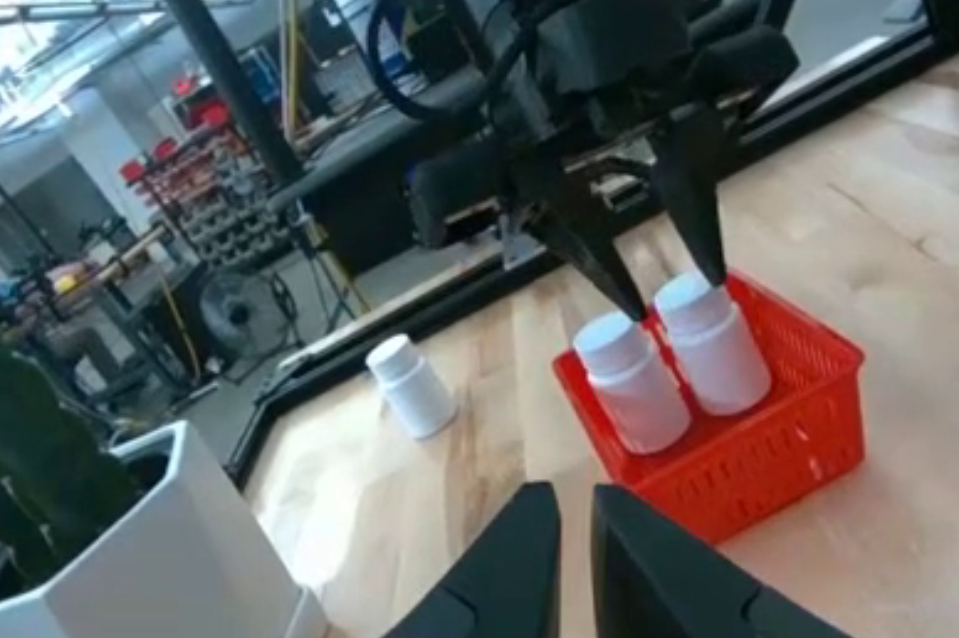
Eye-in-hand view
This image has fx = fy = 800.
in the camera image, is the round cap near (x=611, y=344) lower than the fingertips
No.

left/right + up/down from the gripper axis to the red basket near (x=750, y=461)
Go 97 mm right and 97 mm down.

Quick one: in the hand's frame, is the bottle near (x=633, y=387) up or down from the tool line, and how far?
Go 85 mm down.

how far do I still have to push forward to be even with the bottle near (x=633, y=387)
278 mm from the fingertips.

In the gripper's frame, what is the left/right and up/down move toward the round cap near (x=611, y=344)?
You'd move 44 mm right and 65 mm down.

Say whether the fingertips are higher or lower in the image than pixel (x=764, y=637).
In the image, the fingertips appear higher than pixel (x=764, y=637).

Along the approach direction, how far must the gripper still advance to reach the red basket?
I'd say 218 mm.

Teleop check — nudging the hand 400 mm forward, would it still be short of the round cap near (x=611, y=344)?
No

